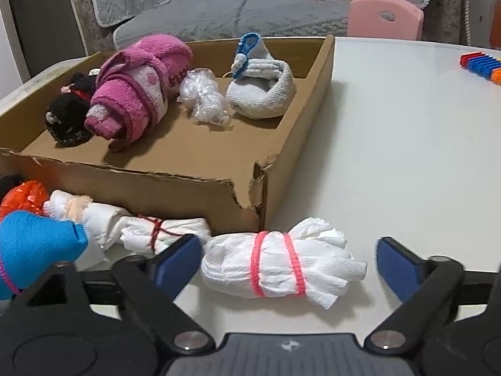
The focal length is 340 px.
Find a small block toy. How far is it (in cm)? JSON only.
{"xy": [497, 71], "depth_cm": 30.6}
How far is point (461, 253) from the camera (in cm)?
15.2
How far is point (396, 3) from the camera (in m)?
0.727
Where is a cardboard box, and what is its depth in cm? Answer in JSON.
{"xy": [233, 154], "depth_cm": 23.6}
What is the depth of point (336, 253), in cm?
12.4
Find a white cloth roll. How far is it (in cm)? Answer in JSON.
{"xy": [325, 271], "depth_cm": 12.0}
